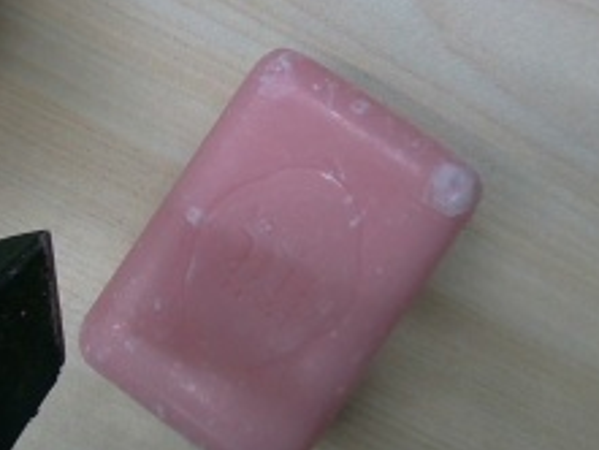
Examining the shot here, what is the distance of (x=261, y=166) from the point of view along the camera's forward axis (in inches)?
4.57

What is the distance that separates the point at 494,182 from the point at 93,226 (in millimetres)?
101

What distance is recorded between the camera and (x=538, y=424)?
0.474 ft

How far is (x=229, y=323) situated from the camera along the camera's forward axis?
0.116 m

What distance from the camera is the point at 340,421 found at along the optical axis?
0.147 meters

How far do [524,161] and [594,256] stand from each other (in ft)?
0.093

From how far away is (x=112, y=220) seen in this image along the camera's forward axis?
0.490ft

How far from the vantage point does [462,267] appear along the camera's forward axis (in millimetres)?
145

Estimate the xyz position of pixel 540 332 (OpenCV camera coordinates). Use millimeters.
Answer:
(59, 26, 144)

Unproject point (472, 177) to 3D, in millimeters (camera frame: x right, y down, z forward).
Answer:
(34, -9, 116)

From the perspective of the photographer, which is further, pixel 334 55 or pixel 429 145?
pixel 334 55

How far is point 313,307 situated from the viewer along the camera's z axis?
0.115 meters

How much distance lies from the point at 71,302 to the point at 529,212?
0.383 ft

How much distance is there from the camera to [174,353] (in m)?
0.117

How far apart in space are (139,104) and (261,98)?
4.6cm

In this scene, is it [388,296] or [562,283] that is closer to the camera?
[388,296]

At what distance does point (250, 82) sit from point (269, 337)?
0.051 metres

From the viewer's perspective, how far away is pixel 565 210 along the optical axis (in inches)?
5.63

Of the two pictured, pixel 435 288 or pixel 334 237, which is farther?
pixel 435 288

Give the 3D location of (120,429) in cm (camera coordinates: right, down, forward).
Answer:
(-4.6, 5.2, 15.0)
